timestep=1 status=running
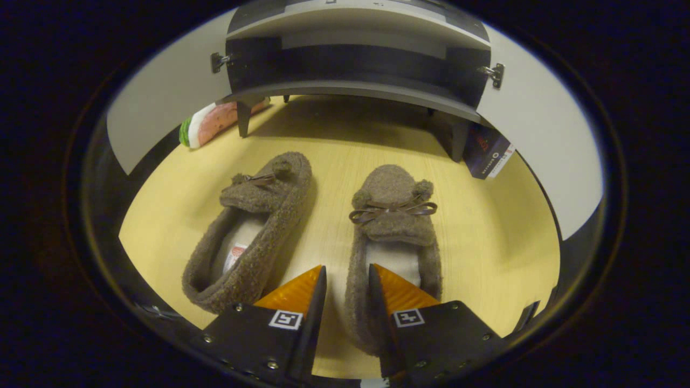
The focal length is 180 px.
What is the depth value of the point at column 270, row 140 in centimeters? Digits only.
30.7

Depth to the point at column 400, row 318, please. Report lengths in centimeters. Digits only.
6.2

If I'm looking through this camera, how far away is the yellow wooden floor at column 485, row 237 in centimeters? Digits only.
19.0

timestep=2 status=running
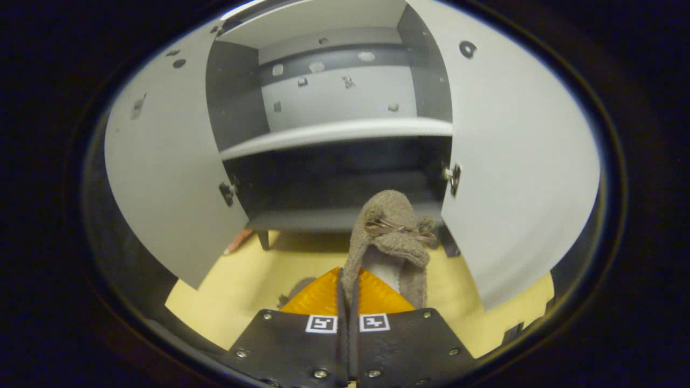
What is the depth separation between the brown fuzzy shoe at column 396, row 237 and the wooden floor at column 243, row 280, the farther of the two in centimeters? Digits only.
22.1

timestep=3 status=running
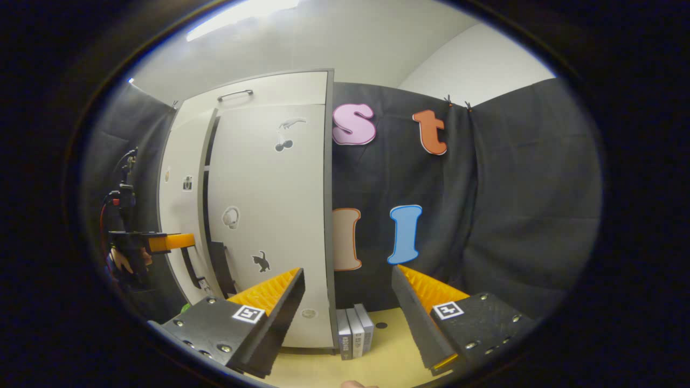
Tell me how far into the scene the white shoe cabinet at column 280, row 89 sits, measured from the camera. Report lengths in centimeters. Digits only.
34.3

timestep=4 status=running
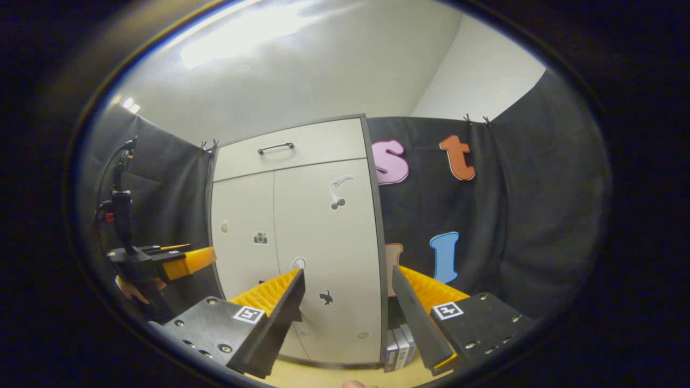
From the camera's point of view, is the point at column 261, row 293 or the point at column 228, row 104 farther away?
point at column 228, row 104

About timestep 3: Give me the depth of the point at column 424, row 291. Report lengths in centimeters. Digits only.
9.4

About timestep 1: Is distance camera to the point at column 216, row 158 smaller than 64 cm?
Yep.

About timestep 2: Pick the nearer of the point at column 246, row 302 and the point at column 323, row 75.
point at column 246, row 302

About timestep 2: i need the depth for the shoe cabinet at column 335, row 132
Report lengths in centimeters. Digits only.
28.0

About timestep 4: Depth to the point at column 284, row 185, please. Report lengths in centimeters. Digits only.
44.0

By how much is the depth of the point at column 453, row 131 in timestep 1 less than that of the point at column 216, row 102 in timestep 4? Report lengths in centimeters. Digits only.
108.1

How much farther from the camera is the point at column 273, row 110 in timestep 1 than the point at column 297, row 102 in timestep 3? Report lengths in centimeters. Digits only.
6.1

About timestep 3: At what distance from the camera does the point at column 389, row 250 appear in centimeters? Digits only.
70.9

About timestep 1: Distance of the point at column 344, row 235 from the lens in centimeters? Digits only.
19.2

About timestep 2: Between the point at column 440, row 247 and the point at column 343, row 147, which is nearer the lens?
point at column 440, row 247

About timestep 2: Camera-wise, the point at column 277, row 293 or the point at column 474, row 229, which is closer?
point at column 474, row 229

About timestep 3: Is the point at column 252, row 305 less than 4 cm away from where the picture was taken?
Nope.

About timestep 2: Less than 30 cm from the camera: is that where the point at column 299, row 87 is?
Nope.

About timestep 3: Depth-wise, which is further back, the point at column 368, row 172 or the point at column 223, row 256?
point at column 368, row 172

